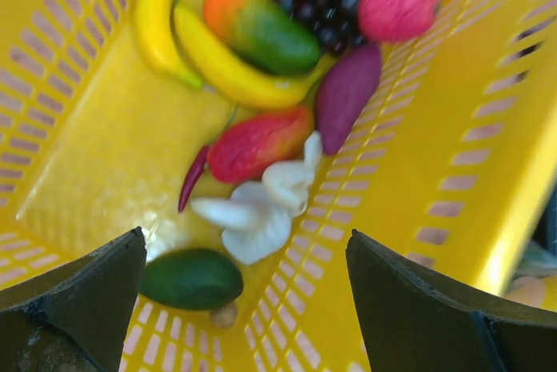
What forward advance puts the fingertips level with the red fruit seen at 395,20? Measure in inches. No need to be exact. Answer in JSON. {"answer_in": 9}
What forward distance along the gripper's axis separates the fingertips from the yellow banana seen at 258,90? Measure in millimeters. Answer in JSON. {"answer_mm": 209}
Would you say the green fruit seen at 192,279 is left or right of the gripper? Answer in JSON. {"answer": "left"}
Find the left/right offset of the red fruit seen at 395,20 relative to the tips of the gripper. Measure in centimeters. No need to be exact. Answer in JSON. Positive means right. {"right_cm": 13}
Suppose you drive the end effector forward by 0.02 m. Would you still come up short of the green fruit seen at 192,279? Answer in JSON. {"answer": true}
